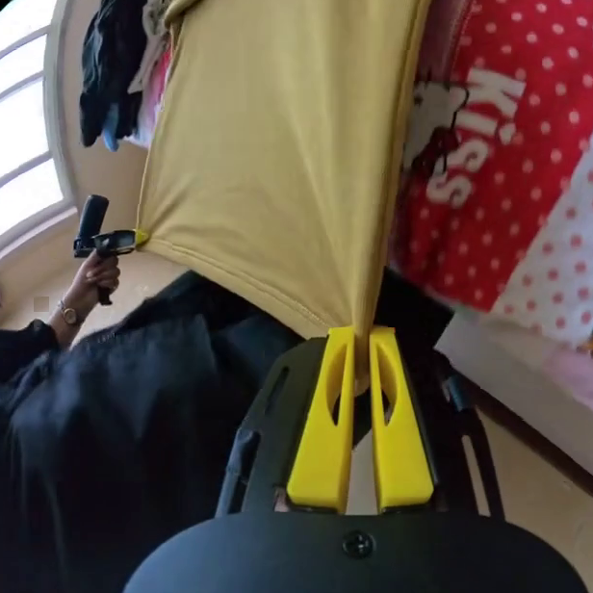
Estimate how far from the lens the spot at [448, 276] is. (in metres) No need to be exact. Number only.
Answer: 0.21
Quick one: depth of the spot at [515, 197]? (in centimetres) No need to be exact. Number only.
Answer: 14
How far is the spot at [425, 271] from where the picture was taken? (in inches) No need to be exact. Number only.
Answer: 9
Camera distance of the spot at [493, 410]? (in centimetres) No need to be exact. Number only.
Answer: 77
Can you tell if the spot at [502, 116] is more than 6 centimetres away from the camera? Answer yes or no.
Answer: yes
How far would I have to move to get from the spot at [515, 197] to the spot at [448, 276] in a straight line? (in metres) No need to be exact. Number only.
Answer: 0.09
